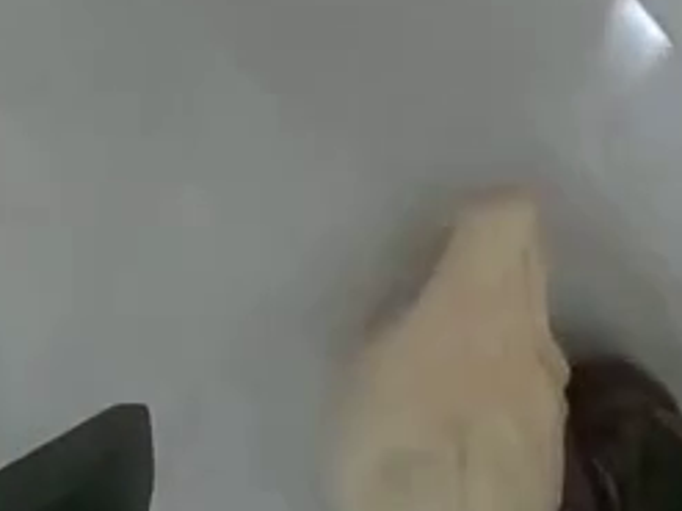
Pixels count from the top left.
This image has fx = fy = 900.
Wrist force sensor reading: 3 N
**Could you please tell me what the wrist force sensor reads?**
It reads 3 N.

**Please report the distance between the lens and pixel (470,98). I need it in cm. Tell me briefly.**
Measured from the camera, pixel (470,98) is 15.0 centimetres away.

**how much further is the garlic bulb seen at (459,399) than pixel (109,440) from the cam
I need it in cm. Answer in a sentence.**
The additional distance from the camera to the garlic bulb seen at (459,399), beyond pixel (109,440), is 6.0 centimetres.

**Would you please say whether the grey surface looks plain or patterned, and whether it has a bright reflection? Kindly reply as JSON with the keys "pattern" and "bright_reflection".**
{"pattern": "plain", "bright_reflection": true}

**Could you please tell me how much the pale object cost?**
I'm sorry, but its price can't be told from the photo.

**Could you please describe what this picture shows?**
This slightly blurry close-up shows a pale cream object with a tapered top, possibly a garlic bulb, next to a dark, glossy maroon object on a smooth grey surface, with a dark gripper finger at the lower left.

